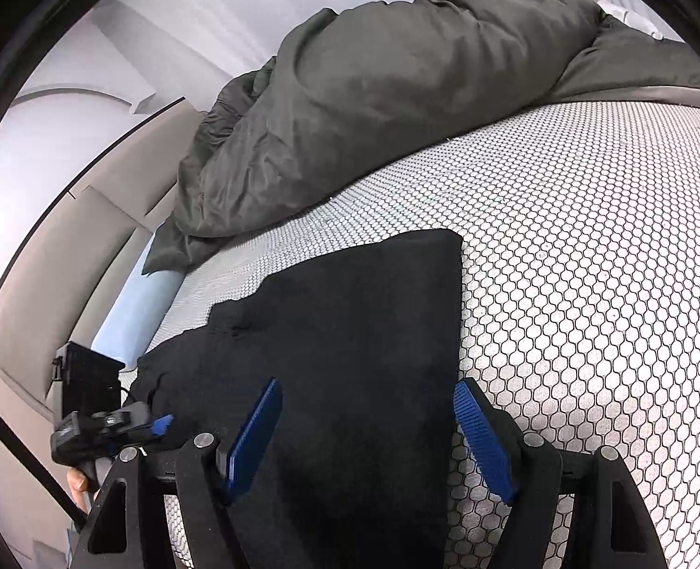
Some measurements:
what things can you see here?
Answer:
a black cloth, a grey duvet, a pale blue pillow, a padded headboard, a patterned mattress and some gripper parts.
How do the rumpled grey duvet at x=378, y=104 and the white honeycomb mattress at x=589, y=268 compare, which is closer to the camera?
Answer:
the white honeycomb mattress
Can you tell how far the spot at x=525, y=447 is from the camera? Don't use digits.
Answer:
sixty-one millimetres
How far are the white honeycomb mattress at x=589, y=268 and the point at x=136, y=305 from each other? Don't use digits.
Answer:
nine hundred sixty-six millimetres
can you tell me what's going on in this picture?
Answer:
a gripper with blue pads is over a black cloth on a bed, with a rumpled grey duvet pushed to the far side and another gripper-like device off to the left.
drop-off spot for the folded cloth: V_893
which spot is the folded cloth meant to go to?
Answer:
V_893
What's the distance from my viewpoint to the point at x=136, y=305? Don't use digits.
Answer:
six hundred eighty-one millimetres
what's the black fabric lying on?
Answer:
a bed with a honeycomb pattern
